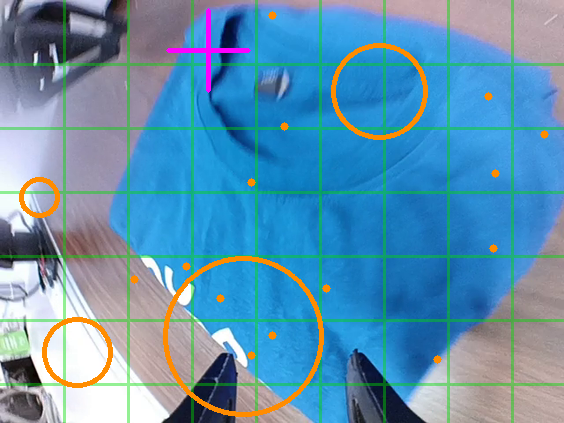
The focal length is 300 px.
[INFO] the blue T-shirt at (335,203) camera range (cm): 13.9
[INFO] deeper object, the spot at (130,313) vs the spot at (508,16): spot at (130,313)
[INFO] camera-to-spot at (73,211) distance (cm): 37.7
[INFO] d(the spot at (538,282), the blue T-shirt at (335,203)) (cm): 11.1
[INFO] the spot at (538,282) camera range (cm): 10.6
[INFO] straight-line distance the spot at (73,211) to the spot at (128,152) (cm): 18.8
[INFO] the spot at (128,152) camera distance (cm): 28.9
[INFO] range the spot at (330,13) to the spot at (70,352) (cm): 60.0
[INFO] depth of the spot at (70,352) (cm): 39.0
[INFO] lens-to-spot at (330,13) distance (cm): 14.8
